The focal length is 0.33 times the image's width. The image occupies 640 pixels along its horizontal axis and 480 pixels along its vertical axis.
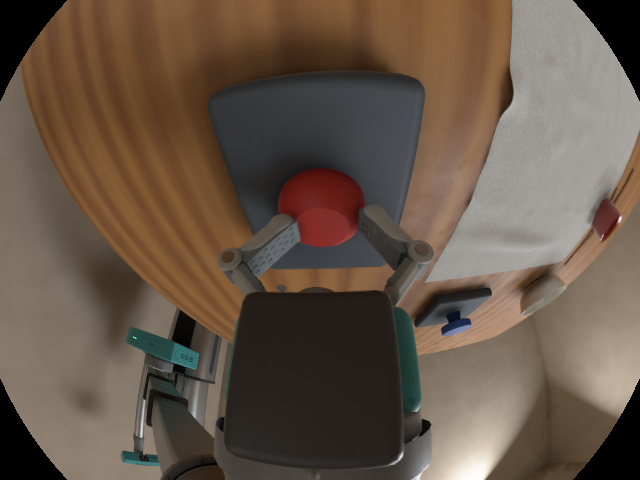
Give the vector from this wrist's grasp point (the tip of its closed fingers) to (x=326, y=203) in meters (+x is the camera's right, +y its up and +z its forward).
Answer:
(0.000, 0.002, -0.018)

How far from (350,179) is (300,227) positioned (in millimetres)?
37

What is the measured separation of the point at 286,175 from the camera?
0.361 ft

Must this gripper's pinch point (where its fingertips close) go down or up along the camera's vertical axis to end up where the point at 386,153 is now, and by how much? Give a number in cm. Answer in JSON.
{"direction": "up", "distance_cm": 2.8}

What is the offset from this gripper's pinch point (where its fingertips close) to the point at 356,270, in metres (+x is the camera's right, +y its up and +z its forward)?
(0.040, -0.052, 0.125)

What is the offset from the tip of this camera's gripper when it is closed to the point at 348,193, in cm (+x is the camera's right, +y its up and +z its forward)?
(1.1, 0.8, -1.5)

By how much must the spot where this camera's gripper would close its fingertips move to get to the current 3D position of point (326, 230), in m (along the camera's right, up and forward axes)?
(0.000, -0.011, -0.006)

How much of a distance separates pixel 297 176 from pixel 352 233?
0.045m

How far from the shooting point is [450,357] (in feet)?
6.158

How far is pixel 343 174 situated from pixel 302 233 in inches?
1.54

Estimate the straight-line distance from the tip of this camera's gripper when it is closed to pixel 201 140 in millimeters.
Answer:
105

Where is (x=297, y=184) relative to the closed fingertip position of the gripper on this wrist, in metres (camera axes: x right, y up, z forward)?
(-0.015, 0.013, -0.014)

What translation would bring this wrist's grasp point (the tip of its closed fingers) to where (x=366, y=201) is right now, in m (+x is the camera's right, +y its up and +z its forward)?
(0.025, 0.007, 0.003)

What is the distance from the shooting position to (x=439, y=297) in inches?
11.31

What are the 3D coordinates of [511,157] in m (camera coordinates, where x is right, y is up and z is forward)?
(0.163, 0.070, 0.116)

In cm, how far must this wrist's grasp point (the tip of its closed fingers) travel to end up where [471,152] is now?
12.4

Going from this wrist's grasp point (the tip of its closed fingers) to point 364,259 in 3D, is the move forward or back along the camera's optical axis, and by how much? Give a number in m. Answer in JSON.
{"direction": "forward", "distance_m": 0.048}

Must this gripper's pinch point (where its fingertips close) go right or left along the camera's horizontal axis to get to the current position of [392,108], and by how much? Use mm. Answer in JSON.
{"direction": "right", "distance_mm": 30}

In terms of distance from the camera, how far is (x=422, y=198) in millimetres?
160

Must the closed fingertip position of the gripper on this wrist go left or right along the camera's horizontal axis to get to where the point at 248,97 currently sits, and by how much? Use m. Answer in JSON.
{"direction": "left", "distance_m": 0.036}
